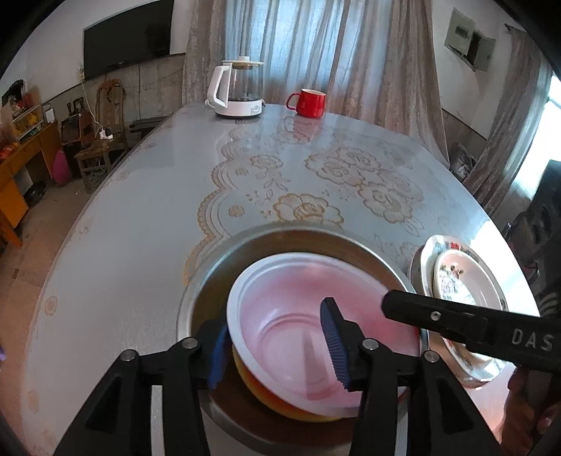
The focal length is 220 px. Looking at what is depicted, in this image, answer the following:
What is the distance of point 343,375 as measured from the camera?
68 millimetres

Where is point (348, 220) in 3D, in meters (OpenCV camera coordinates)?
(0.091, -0.033, 0.272)

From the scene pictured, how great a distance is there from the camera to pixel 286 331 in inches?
5.66

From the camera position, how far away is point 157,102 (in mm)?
1378

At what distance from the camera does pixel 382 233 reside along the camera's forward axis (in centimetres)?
26.7

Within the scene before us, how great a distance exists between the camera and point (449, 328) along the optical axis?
0.070m

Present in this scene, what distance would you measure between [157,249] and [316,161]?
11.96 inches

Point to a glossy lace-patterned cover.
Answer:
[316,168]

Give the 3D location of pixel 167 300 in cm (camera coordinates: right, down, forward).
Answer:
(-10.0, 4.9, 16.9)

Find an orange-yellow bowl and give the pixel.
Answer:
[281, 403]

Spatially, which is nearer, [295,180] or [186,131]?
[295,180]

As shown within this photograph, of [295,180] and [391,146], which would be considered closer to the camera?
[295,180]

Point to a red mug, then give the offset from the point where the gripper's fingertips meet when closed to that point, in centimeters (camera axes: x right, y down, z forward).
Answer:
(310, 102), offset (9.4, -46.4, 40.6)

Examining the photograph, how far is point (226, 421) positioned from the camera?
3.07 inches

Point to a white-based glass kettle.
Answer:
[242, 88]

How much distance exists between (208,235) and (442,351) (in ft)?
0.840

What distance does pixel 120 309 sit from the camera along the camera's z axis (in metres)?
0.152

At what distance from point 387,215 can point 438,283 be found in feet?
0.493

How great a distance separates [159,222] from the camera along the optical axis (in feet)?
0.735

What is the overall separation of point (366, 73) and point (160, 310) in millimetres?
1903

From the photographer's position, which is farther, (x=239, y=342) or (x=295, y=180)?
(x=295, y=180)

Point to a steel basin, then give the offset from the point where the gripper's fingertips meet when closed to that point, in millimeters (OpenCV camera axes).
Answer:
[281,239], offset (1, -40, 40)
